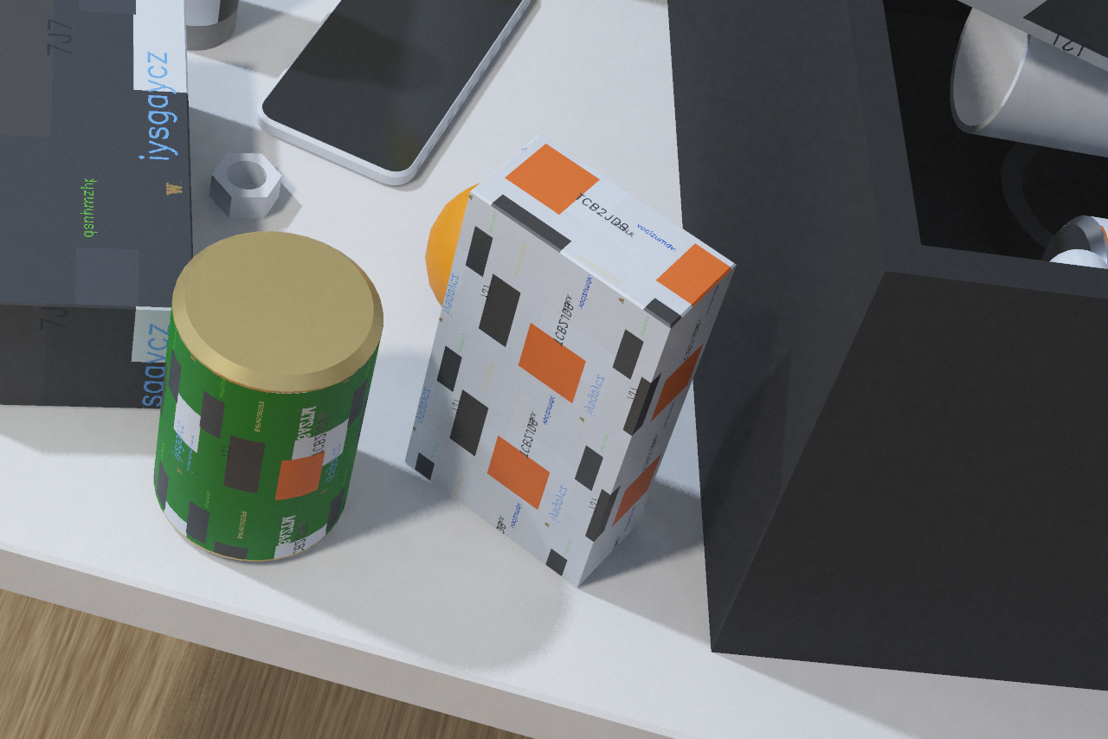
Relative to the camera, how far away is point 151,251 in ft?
2.86

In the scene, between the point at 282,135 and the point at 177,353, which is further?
the point at 282,135

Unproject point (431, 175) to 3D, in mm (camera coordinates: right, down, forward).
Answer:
(-54, -86, 1011)

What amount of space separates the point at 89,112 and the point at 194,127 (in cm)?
9.5

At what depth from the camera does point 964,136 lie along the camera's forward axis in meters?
1.09

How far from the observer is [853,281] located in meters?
0.74

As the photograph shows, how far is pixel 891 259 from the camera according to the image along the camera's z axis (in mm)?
717

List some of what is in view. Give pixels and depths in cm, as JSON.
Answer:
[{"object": "box", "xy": [563, 356], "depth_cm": 81.0}]

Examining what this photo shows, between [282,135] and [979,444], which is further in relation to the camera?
[282,135]

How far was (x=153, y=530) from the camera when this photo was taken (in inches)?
34.01

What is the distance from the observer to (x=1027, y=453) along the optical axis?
2.576 ft

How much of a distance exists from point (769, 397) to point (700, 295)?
0.236 feet

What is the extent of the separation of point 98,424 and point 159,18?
17.8 cm

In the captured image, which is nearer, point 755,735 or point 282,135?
point 755,735

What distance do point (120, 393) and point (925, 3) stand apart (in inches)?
18.54

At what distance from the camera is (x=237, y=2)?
1.03m

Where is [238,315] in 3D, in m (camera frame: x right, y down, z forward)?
(-0.109, -0.019, 0.794)

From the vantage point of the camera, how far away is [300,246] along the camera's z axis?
82.0cm
